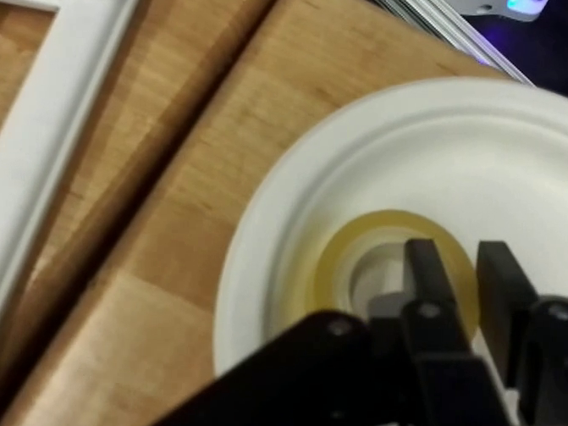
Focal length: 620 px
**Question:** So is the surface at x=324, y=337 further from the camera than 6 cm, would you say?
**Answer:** yes

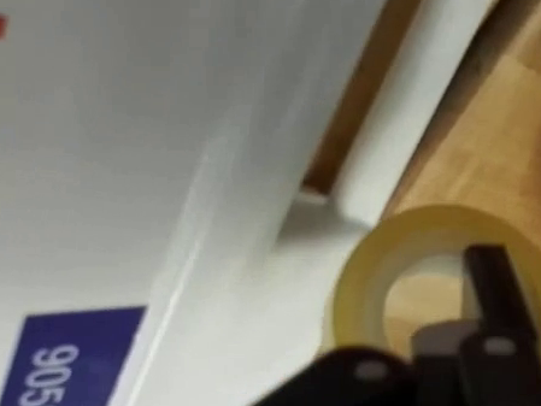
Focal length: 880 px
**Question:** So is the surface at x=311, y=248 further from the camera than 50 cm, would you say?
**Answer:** no

